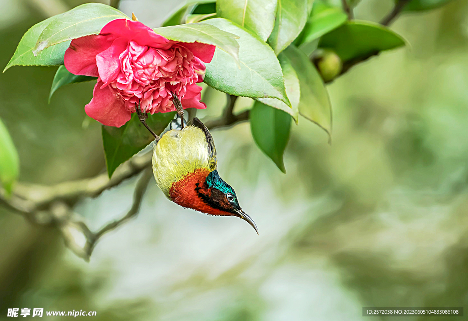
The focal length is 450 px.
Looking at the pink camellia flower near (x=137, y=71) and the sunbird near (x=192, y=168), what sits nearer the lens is the pink camellia flower.
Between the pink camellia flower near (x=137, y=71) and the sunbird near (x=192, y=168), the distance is 6.3 cm.
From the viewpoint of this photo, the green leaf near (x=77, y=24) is 19.2 cm away.
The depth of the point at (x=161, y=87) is 20.9 cm.
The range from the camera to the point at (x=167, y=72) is 20.4 cm.
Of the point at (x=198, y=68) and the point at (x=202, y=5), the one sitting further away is the point at (x=202, y=5).
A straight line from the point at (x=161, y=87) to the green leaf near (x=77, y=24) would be 4.5 cm long.
